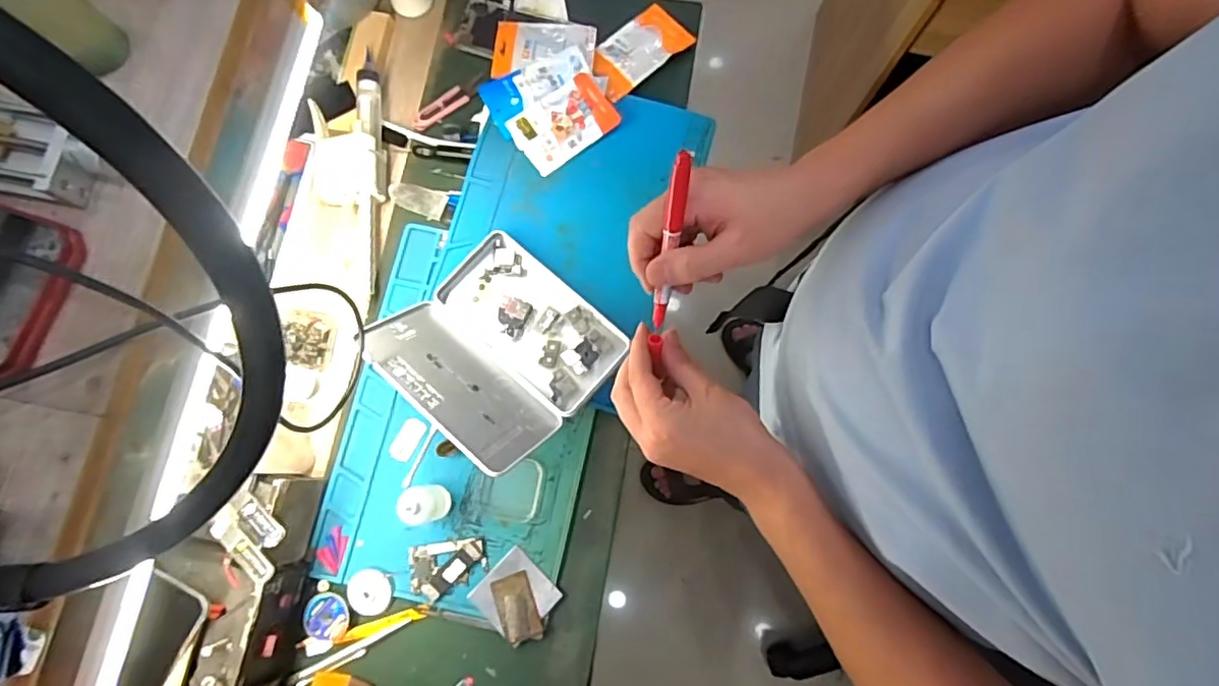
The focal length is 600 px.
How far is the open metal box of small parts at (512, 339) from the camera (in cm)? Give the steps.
Edges: (442, 282), (574, 415)
Actual span ≈ 18.5 cm
Apparent span = sqrt((574 - 442)^2 + (415 - 282)^2) = 187 px
Distance = focal length * actual span / apparent span = 600 * 18.5 / 187 = 59.4 cm
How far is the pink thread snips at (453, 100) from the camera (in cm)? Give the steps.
Edges: (414, 127), (483, 79)
Actual span ≈ 9.7 cm
Apparent span = sqrt((483 - 414)^2 + (127 - 79)^2) = 84 px
Distance = focal length * actual span / apparent span = 600 * 9.7 / 84 = 69.3 cm
